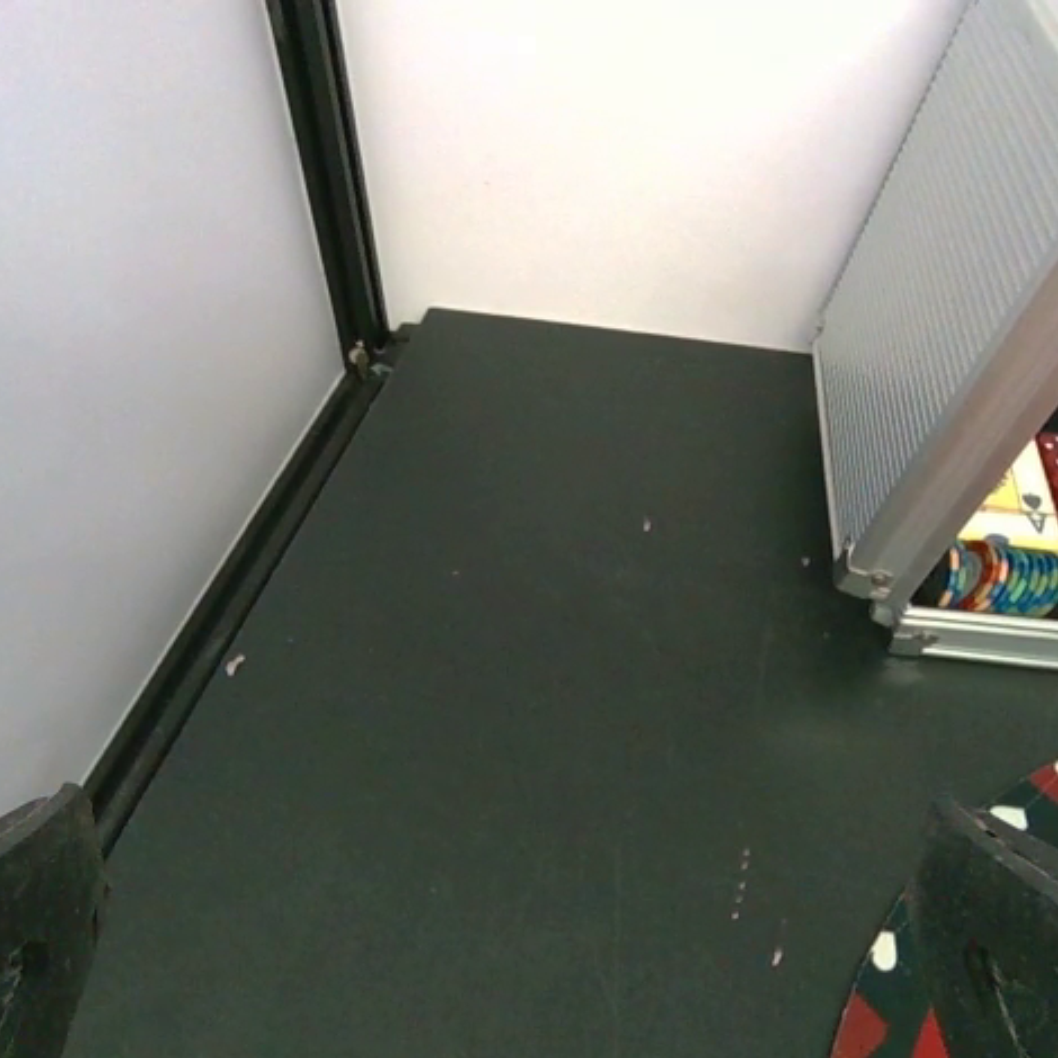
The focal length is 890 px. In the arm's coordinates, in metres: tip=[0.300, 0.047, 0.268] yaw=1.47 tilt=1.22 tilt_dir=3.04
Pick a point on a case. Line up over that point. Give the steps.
Case: pixel (1005, 316)
Where the gripper would land: below the picture
Gap right in the picture ≈ 0.165 m
Gap up in the picture ≈ 0.220 m
Picture right, in the arm's axes = (cos(yaw), sin(yaw)) = (cos(1.47), sin(1.47)) = (0.101, 0.995)
Picture up, in the arm's axes = (-sin(yaw), cos(yaw)) = (-0.995, 0.101)
Move = gap right × picture right + gap up × picture up = 0.165 × (0.101, 0.995) + 0.220 × (-0.995, 0.101) = (-0.202, 0.186) m
Target = tip + move = (0.300, 0.047) + (-0.202, 0.186) = (0.098, 0.233) m
Distance to move = √((-0.202)² + 0.186²) = 0.275 m
Lined up before the move (within 0.02 m)? 0.275 ≥ 0.02, so no
